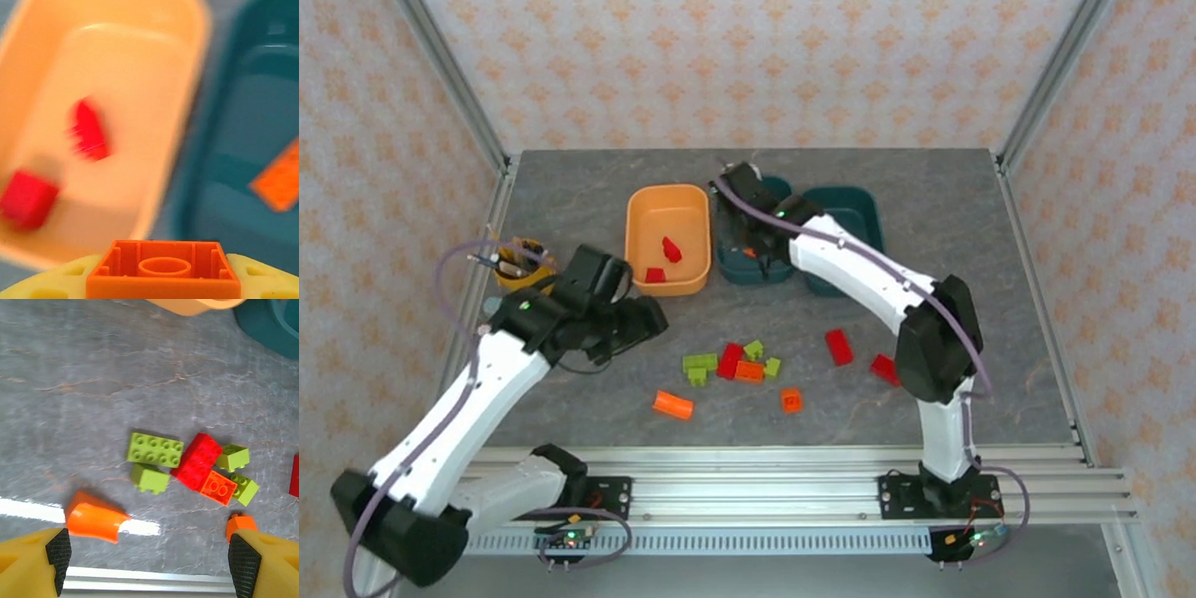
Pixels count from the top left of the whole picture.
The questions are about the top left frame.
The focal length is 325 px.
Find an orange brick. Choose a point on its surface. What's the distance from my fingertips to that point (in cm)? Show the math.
Where the fingertips would meet: at (169, 272), depth ~ 9.3 cm
Orange brick: at (164, 286), depth ~ 6.0 cm
Forward = object depth - fingertip depth = 6.0 - 9.3 = -3.3 cm
Right of the fingertips ~ -0.1 cm
Down from the fingertips ~ -1.0 cm
Distance = sqrt(forward**2 + right**2 + down**2) = sqrt((-3.3)**2 + (-0.1)**2 + (-1.0)**2) = 3.4 cm
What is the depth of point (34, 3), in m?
0.282
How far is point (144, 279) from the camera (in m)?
0.061
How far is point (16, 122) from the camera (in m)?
0.295
